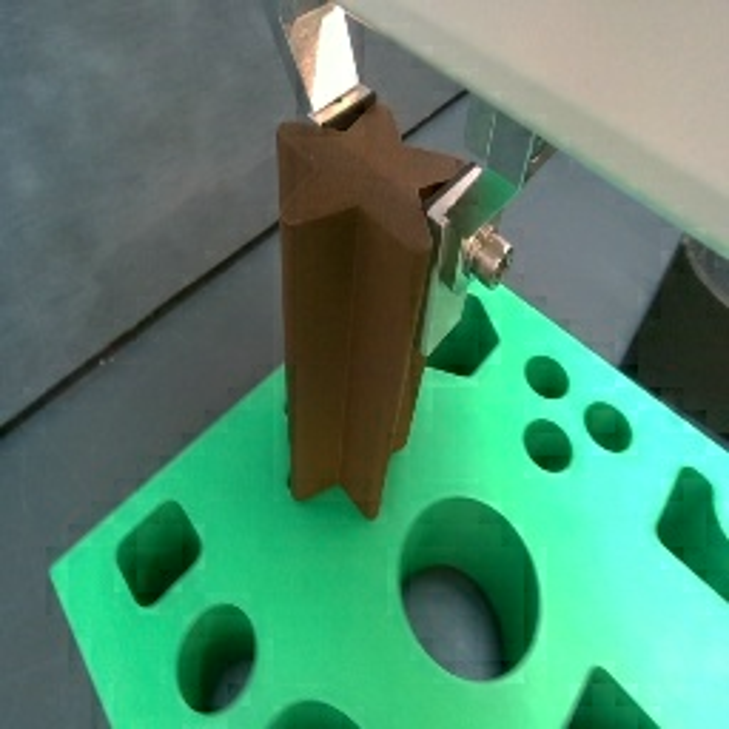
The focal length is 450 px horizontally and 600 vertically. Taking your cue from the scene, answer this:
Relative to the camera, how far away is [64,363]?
0.890 feet

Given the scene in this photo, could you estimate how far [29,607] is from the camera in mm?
206

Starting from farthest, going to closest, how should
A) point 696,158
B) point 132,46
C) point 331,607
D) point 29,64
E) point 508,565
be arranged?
point 132,46, point 29,64, point 508,565, point 331,607, point 696,158

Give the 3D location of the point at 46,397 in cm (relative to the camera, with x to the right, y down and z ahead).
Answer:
(-18.8, 1.3, 26.8)

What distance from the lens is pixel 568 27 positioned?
0.06 metres

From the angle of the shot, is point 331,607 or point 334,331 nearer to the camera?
point 334,331

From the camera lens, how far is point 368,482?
0.17 m

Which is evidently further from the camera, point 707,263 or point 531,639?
point 707,263

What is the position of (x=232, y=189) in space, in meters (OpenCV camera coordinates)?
(-0.093, -0.101, 0.336)

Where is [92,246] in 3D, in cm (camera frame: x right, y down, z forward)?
(-16.7, -5.8, 28.0)

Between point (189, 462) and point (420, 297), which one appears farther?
point (189, 462)

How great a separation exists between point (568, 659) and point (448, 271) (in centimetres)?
11.3

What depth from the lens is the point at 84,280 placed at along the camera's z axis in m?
0.28

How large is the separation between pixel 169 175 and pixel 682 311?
33.0cm

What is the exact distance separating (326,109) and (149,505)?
5.25 inches

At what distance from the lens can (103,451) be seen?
251mm

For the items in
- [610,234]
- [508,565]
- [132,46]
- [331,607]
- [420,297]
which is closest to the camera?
[420,297]

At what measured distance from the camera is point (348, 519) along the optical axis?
0.18 metres

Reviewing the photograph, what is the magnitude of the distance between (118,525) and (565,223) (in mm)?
369

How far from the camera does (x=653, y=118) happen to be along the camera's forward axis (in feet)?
0.20

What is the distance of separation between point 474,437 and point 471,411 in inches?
0.43

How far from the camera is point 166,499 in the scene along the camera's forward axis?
7.15 inches

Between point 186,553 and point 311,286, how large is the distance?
129 millimetres
